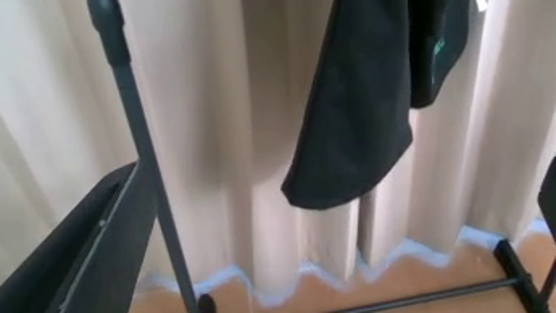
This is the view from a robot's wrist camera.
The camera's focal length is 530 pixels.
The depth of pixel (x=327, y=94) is 53cm.
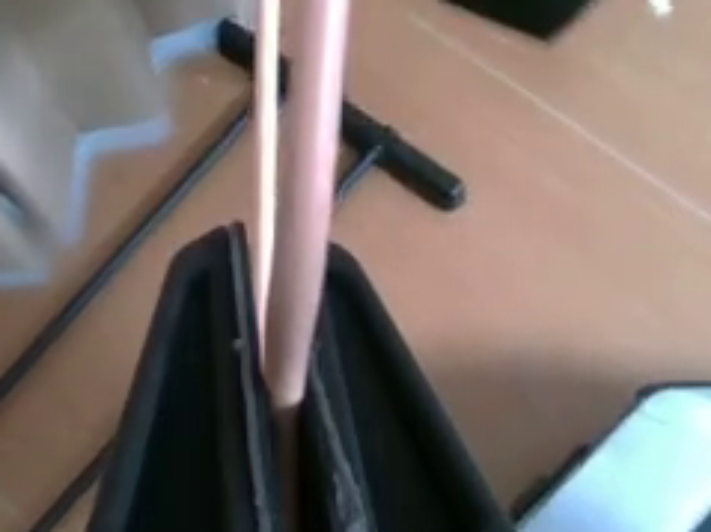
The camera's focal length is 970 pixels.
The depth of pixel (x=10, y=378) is 123cm.
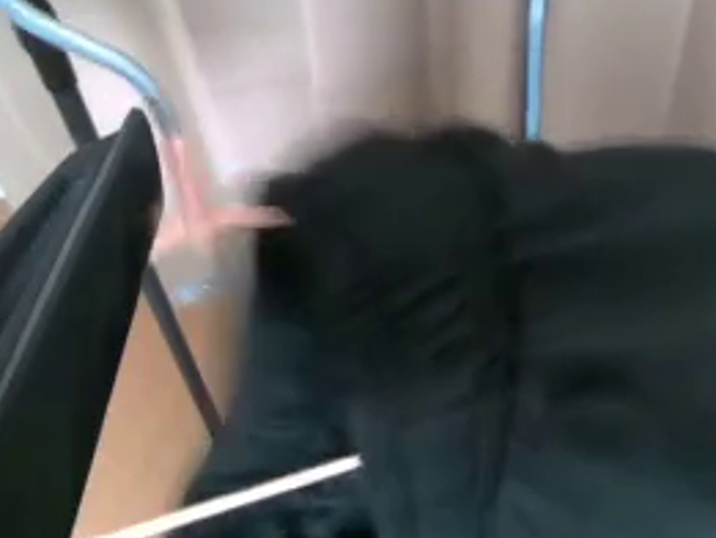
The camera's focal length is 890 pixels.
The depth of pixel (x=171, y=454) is 144cm.
